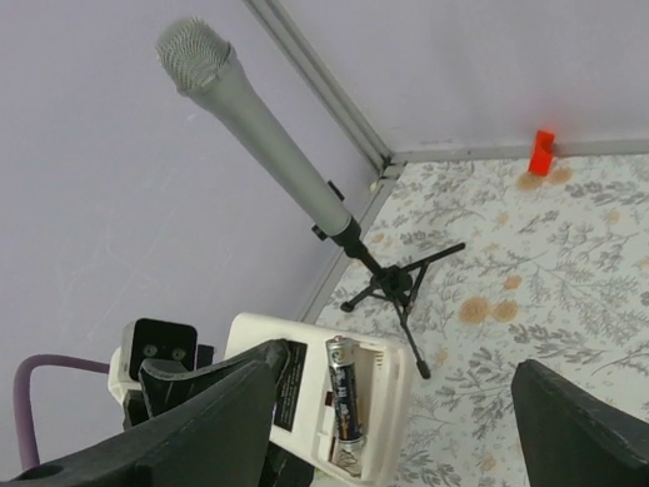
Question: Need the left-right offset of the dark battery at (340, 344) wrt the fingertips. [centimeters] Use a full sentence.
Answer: Seen from the wrist camera, the dark battery at (340, 344) is offset from the fingertips by 1.9 centimeters left.

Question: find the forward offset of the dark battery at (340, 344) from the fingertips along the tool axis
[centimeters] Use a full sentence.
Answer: Measured along the approach axis, the fingertips are short of the dark battery at (340, 344) by 3.4 centimeters.

